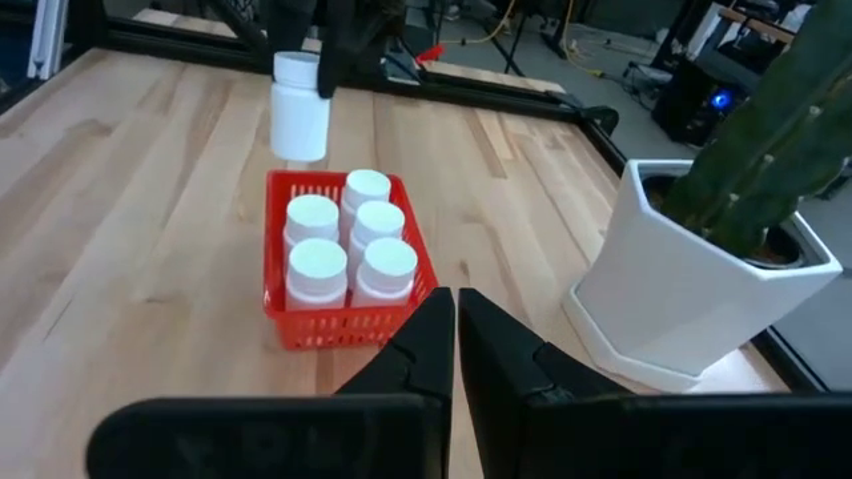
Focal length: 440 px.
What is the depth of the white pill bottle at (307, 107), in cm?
28.3
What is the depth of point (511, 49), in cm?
355.7
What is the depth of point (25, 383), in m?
0.246
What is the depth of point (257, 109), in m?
0.541
